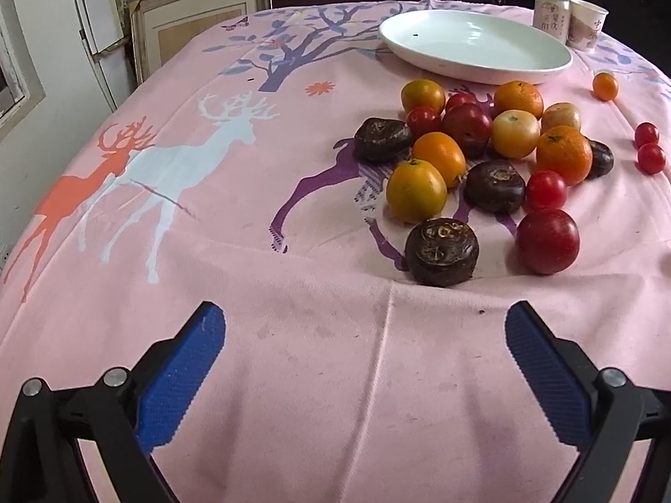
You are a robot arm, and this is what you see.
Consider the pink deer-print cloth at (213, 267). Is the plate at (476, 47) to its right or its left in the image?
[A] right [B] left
A
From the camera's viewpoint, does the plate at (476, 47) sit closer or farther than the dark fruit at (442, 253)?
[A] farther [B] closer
A
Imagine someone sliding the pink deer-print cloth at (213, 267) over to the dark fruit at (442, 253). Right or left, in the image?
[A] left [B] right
B
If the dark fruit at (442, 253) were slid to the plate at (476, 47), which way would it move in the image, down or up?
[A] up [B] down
A
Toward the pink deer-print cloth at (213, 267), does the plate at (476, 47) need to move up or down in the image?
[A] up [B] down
B
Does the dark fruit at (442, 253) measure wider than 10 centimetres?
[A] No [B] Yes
A
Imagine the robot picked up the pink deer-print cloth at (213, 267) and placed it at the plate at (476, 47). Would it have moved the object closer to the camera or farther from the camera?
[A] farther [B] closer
A
